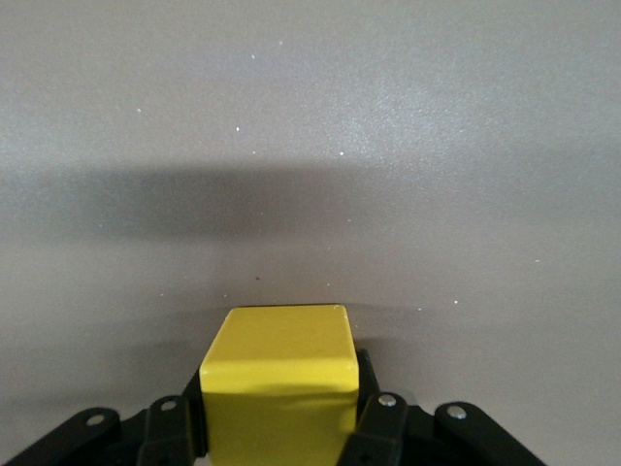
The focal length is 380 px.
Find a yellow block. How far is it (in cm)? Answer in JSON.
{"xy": [278, 368], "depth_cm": 11.7}
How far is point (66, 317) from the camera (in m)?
0.162
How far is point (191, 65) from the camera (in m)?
0.143
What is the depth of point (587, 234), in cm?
15.6
